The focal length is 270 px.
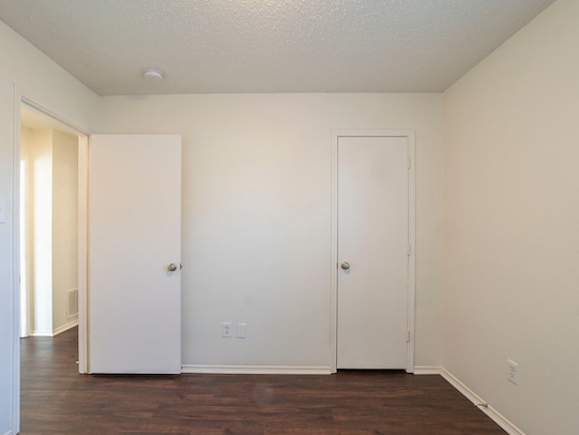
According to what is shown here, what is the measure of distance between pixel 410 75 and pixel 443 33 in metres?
0.46

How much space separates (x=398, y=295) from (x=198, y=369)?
71.8 inches

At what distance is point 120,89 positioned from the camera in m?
2.26

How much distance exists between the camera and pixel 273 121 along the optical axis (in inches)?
93.4

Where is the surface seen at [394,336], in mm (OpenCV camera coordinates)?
(890, 1021, 2352)

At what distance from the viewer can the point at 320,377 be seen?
7.41 feet

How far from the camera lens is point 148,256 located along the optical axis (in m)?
2.20

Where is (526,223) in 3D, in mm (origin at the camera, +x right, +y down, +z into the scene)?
(1356, 35, 1627)

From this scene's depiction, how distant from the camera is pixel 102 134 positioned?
7.55 feet

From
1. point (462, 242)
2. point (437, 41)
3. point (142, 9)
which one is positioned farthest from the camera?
point (462, 242)

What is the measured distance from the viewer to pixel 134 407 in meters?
1.81

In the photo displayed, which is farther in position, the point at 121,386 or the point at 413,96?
the point at 413,96

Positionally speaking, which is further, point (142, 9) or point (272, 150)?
point (272, 150)

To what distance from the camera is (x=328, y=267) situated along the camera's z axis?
7.73ft

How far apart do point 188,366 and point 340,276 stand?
1.51 metres

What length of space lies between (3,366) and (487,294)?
3.01m

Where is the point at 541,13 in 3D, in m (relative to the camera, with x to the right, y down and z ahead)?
(1.36, -1.10, 1.55)

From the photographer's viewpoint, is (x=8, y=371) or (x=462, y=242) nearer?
(x=8, y=371)

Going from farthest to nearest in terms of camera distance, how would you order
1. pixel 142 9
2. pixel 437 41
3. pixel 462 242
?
pixel 462 242
pixel 437 41
pixel 142 9

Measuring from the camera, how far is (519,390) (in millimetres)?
1645

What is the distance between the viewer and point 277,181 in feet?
7.76

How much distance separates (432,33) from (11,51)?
97.7 inches

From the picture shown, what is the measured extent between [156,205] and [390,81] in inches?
83.9
